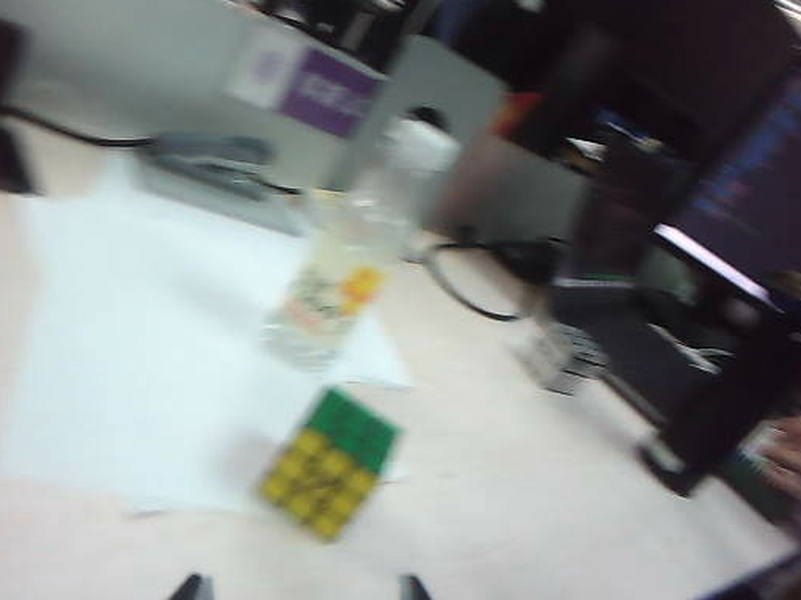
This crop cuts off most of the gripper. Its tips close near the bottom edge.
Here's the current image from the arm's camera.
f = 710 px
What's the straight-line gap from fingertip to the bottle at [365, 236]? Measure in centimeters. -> The distance from the fingertips to the bottle at [365, 236] is 42.6 cm.
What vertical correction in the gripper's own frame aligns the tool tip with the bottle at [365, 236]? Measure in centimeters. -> The TCP, moving up or down in the tool frame to center on the bottle at [365, 236], needs to go 12.9 cm down.
